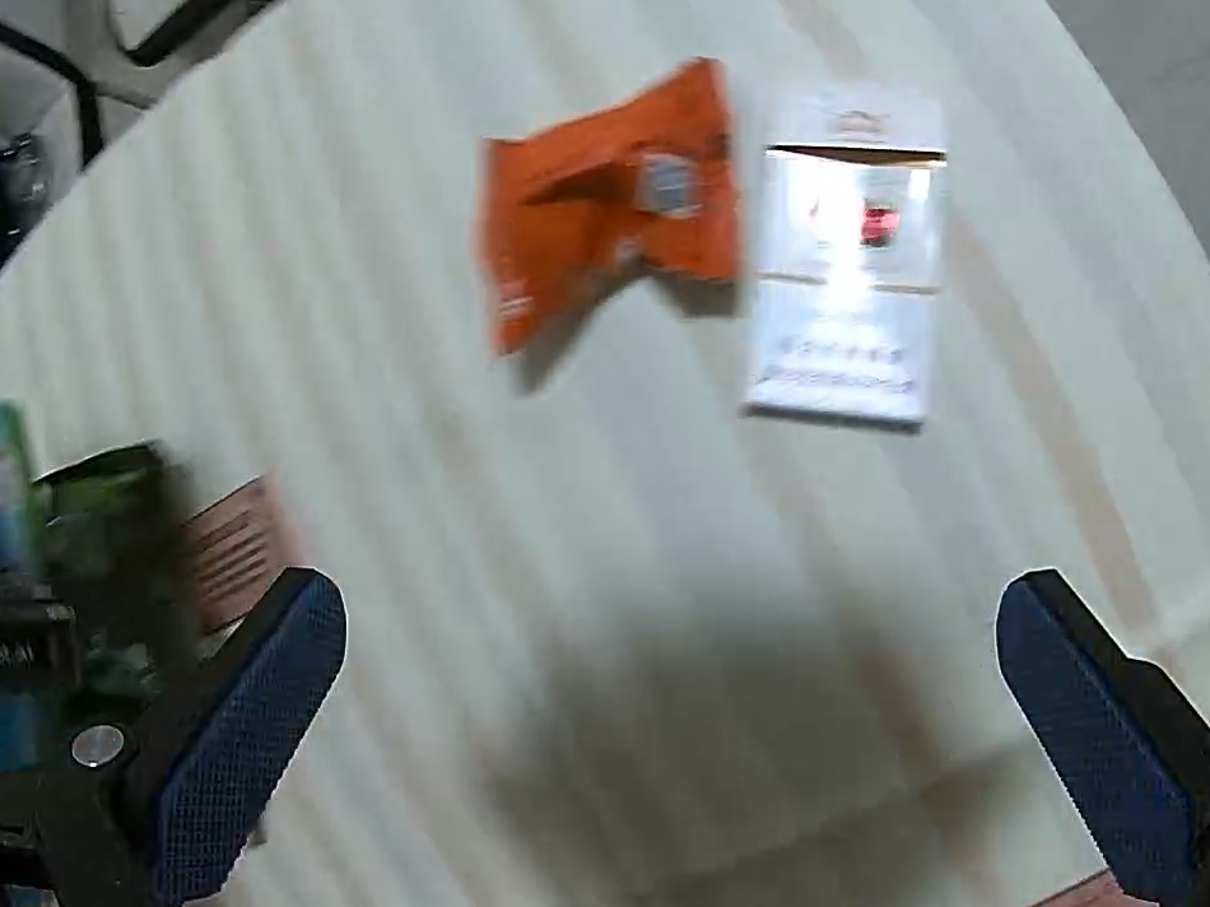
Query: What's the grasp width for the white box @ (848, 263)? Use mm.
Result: 59 millimeters
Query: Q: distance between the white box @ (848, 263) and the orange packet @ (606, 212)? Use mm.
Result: approx 77 millimeters
